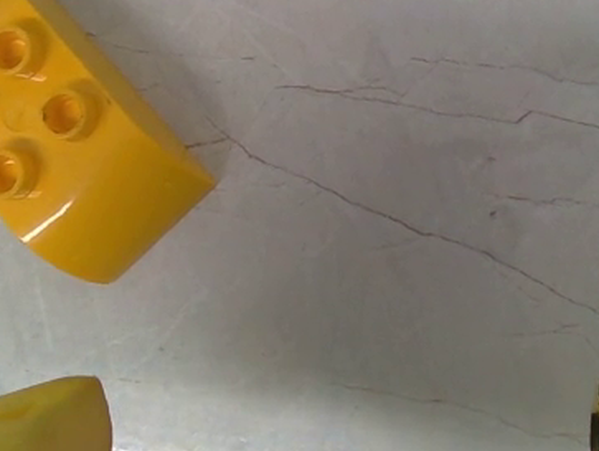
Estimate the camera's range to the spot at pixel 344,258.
Approx. 5.3 inches.
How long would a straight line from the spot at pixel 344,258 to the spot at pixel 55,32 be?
Approx. 2.8 inches.
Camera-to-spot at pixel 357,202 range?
Approx. 5.2 inches.
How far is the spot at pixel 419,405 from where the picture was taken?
Approx. 5.2 inches.
